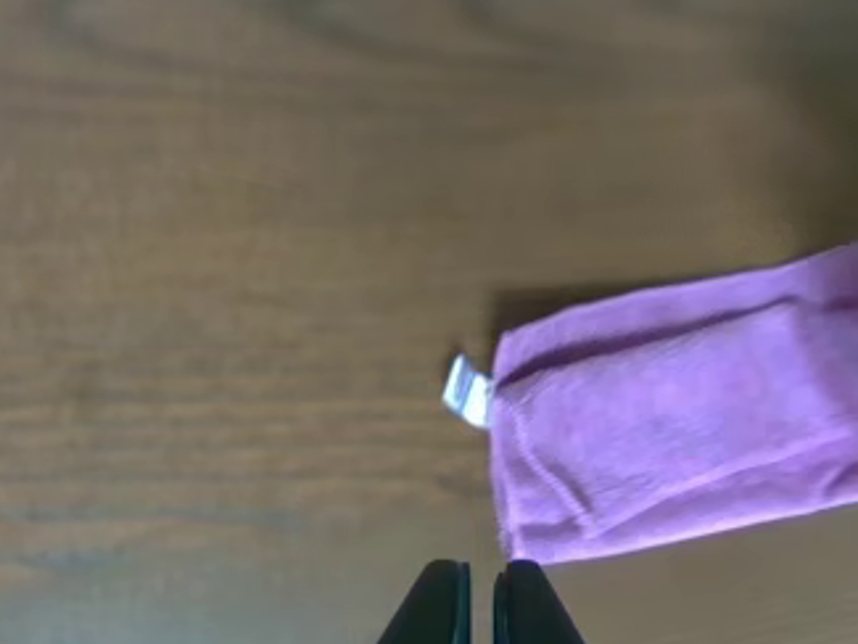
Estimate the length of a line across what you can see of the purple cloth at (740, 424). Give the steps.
True size ≈ 12.0 cm
Edge pixels: (715, 281), (757, 520)
Size in the image = sqrt((757 - 715)^2 + (520 - 281)^2) = 243 px
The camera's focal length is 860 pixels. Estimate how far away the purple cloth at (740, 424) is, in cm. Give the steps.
Distance from the camera = focal length * true size / size in the image = 860 * 12.0 / 243 = 42.5 cm
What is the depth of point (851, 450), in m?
0.42
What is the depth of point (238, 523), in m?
0.37
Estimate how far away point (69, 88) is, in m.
0.39
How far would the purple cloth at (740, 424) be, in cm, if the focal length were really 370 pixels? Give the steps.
Distance from the camera = focal length * true size / size in the image = 370 * 12.0 / 243 = 18.3 cm
